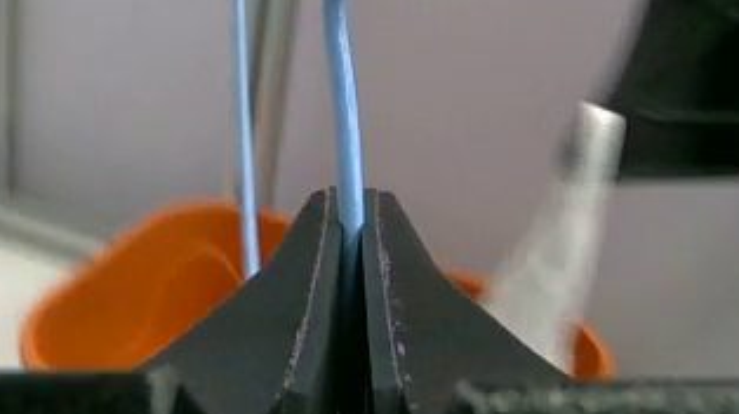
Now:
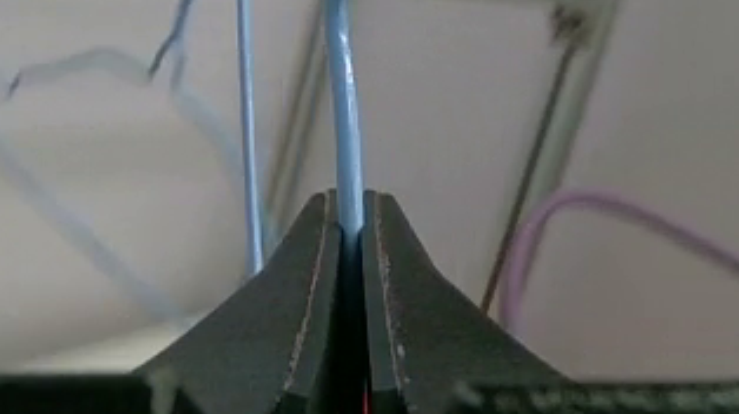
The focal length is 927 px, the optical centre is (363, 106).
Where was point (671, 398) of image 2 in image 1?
on the gripper
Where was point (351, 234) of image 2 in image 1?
on the gripper
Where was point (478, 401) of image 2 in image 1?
on the gripper
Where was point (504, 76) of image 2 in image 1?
out of view
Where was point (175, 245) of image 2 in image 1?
out of view
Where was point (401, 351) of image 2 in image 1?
on the gripper
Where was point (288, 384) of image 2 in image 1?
on the gripper
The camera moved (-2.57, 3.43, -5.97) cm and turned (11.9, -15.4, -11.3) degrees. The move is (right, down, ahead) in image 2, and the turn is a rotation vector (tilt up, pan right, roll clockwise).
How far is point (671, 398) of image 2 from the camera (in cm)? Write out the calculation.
Same point in image 1: it moves with the camera, so can't triangulate
Depth ≈ 3.4 cm
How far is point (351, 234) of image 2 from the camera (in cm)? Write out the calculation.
Same point in image 1: it moves with the camera, so can't triangulate
Depth ≈ 12.9 cm
